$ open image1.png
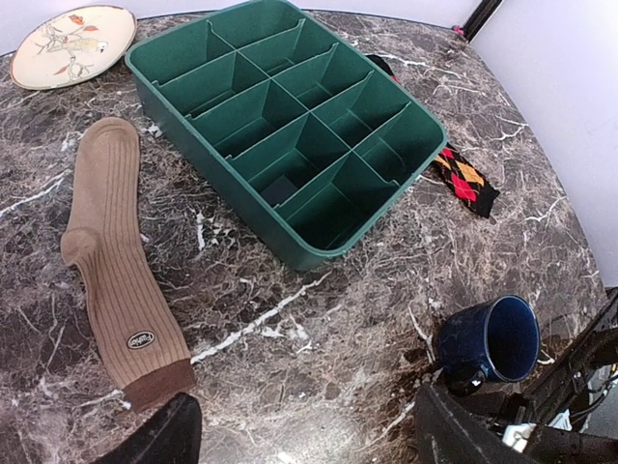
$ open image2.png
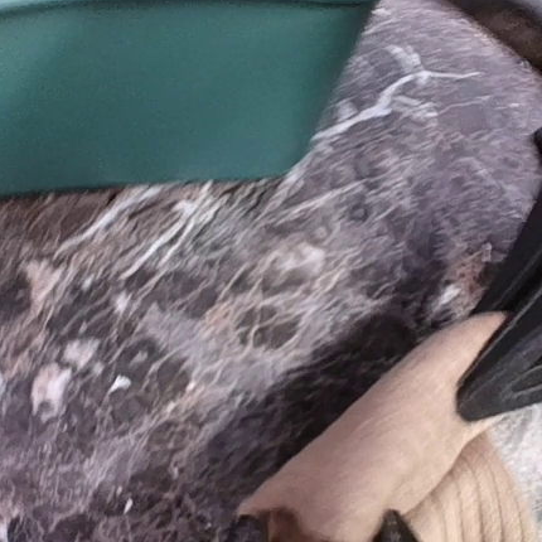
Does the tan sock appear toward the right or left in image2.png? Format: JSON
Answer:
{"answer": "right"}
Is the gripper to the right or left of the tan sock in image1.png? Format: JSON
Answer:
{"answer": "right"}
